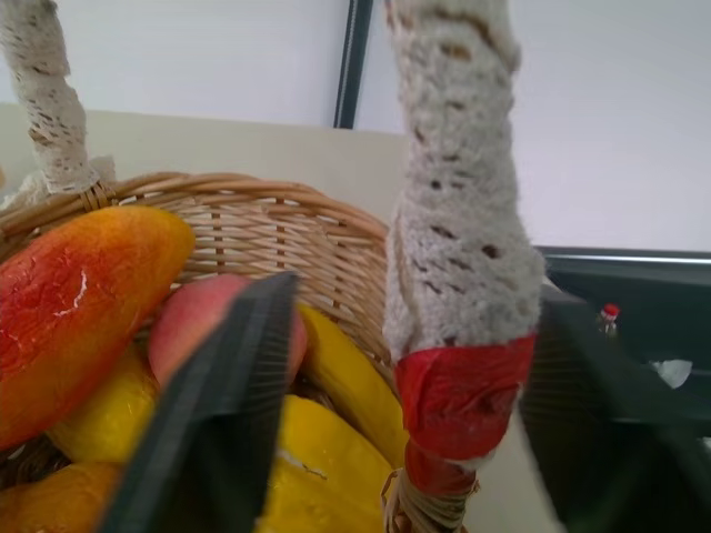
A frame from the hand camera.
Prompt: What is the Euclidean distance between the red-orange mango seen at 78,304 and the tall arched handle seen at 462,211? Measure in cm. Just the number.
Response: 14.4

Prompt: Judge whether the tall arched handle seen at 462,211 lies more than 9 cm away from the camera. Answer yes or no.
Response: no

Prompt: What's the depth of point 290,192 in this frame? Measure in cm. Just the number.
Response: 22.0

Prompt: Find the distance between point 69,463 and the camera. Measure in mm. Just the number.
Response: 173

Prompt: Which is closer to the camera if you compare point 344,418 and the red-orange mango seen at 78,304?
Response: red-orange mango seen at 78,304

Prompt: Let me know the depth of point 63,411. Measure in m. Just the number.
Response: 0.155

